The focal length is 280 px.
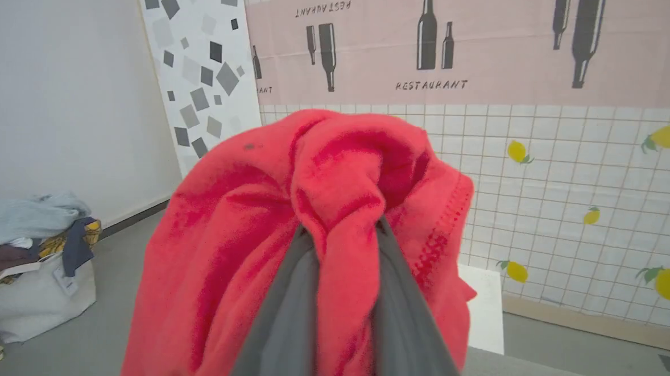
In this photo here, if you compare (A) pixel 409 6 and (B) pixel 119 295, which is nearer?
(A) pixel 409 6

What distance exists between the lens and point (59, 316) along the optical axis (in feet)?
2.930

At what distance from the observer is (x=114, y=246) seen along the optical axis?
4.433 ft

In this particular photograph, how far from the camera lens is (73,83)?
3.760 ft

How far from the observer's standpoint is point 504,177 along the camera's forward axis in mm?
705

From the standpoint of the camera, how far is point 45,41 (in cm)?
102.9

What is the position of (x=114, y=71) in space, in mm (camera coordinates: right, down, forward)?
(-1065, -562, 1277)

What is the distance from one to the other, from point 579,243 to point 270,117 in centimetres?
95.4

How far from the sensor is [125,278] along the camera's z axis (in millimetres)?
1118

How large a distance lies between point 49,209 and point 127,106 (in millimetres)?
710

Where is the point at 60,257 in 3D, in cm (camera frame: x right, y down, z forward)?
(-90.1, 23.1, 87.8)

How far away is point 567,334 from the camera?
30.12 inches

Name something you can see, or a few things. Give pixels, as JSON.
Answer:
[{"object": "garment", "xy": [226, 237]}]

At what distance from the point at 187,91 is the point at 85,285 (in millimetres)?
805

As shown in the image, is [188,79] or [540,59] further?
[188,79]

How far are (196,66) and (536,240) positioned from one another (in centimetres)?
122.7

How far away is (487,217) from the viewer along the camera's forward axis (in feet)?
2.500

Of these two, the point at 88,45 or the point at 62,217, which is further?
the point at 88,45
